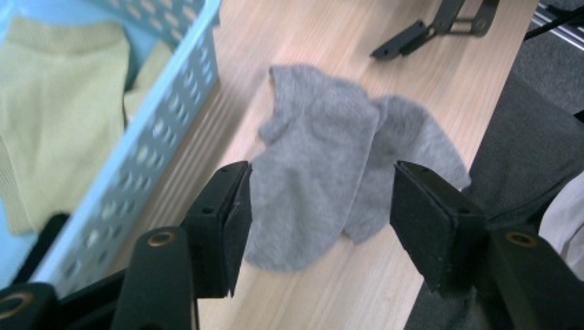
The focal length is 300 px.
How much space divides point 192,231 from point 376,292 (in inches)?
6.91

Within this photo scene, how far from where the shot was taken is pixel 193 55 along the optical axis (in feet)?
0.468

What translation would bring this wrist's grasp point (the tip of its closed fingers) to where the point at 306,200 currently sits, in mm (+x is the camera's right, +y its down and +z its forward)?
(0, 17, 94)

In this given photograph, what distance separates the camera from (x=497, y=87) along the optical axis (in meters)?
0.240

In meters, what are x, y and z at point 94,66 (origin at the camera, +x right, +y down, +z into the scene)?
(-0.122, -0.061, 0.182)

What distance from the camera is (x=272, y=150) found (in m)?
0.208

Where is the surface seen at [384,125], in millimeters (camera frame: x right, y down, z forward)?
(68, -29, 218)

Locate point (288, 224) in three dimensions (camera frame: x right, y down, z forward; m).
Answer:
(-0.003, 0.041, 0.204)

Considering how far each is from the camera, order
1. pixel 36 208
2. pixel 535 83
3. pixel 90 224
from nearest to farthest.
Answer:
pixel 90 224 < pixel 36 208 < pixel 535 83

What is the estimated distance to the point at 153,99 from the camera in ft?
0.391

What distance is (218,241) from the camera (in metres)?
0.070

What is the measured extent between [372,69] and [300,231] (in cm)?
13.2

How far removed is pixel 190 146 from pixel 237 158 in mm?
32

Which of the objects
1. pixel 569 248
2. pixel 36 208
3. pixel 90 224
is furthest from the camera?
pixel 569 248

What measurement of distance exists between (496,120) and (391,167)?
0.189m

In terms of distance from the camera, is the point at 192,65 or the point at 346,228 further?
the point at 346,228

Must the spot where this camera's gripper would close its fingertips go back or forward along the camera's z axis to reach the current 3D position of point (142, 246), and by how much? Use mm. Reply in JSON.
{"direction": "back", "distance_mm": 48}

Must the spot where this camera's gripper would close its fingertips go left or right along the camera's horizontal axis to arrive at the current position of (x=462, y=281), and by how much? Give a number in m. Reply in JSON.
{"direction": "right", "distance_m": 0.032}

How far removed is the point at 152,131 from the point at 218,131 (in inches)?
2.57

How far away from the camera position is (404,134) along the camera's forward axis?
0.716 ft

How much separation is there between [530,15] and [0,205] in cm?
41.3

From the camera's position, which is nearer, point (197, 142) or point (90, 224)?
point (90, 224)

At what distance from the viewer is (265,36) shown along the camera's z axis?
0.217m

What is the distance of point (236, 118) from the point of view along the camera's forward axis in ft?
0.679

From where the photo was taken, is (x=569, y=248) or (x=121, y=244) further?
(x=569, y=248)

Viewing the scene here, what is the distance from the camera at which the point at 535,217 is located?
1.070ft

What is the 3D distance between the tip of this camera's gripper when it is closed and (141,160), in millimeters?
92
